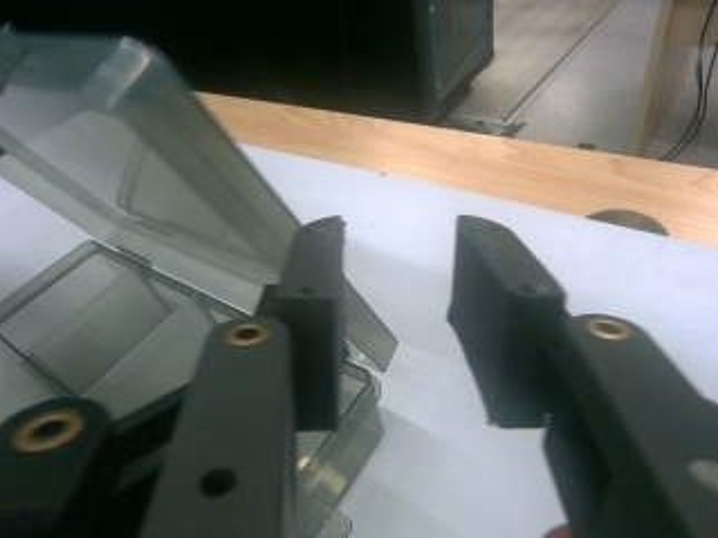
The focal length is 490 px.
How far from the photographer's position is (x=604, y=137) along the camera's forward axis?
59.32 inches

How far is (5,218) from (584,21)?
8.228 feet

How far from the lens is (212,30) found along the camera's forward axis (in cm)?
108.2

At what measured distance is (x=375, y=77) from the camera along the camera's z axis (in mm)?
1387

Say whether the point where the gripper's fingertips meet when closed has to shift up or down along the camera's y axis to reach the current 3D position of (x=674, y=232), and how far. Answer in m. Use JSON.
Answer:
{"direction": "up", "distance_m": 0.030}

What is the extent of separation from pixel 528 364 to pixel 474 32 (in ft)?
6.397

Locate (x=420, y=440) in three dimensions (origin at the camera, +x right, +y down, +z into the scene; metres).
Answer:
(0.025, 0.068, 0.193)

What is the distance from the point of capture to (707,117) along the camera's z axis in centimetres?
146.2

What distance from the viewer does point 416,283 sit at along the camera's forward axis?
25.5 cm

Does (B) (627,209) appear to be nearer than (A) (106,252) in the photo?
No

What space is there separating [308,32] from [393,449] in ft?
3.981

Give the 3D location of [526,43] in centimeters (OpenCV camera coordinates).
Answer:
(74.8, -100.8, 216.0)

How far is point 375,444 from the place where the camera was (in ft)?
0.624

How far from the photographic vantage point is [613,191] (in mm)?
308

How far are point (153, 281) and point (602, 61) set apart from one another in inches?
83.13

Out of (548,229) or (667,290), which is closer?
(667,290)

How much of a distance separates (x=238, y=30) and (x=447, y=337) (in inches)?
45.38

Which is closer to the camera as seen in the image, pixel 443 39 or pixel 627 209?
pixel 627 209

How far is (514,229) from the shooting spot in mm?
269

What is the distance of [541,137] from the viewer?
5.137ft

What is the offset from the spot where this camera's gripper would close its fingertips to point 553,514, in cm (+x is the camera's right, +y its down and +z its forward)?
(5.6, 7.5, 5.2)

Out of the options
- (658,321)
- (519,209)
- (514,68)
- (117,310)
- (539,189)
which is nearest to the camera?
(658,321)

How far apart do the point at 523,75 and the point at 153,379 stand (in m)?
2.046

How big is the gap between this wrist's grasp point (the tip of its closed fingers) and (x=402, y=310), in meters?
0.132

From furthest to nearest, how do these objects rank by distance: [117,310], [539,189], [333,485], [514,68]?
[514,68] → [539,189] → [117,310] → [333,485]

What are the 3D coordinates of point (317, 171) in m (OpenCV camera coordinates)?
(-0.030, -0.071, 0.354)

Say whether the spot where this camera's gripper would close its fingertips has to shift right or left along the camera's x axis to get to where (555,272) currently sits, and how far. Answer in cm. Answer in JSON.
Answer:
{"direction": "right", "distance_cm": 8.7}
